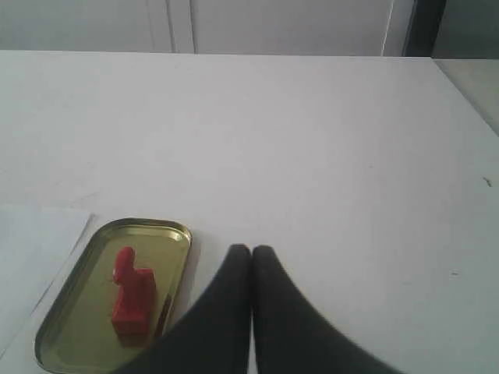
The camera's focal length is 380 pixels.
Among the open gold tin at 168,233 and the red stamp at 132,292, the end effector's fingertips are closer to the red stamp.
The lateral move that lines the hand up with the white paper at 36,249 is 184 millimetres to the left.
Projected onto the approach axis, the distance from the fingertips to the white paper at 36,249 comes to 193 millimetres.
